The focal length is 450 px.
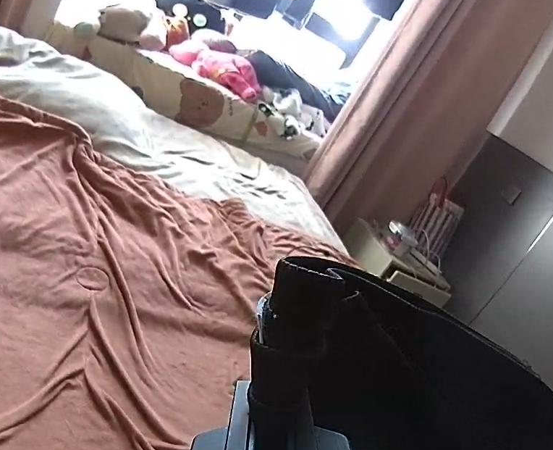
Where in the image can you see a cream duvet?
(61, 94)

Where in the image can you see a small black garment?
[415,391]

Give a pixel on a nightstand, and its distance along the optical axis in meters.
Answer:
(401, 261), 1.792 meters

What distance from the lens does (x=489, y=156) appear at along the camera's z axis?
2004mm

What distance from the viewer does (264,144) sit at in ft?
6.14

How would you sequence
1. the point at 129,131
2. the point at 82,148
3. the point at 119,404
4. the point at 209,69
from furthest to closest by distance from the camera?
the point at 209,69, the point at 129,131, the point at 82,148, the point at 119,404

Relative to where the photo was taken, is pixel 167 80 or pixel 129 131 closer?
pixel 129 131

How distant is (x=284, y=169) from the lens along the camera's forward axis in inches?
72.43

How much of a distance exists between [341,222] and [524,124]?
105.0 centimetres

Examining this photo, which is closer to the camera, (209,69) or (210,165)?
(210,165)

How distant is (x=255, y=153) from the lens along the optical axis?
187.3cm

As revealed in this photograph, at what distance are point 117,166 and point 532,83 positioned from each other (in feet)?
6.48

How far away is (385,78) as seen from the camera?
5.616ft

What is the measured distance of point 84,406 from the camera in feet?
1.56

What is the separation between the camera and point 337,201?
6.397ft

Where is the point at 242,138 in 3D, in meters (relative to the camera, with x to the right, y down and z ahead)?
(-0.142, -0.362, 1.836)

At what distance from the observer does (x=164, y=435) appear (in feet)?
1.65

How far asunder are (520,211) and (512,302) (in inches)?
16.23

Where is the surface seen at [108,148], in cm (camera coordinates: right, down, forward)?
(-41.4, -19.6, 103.7)

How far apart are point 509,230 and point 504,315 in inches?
15.12
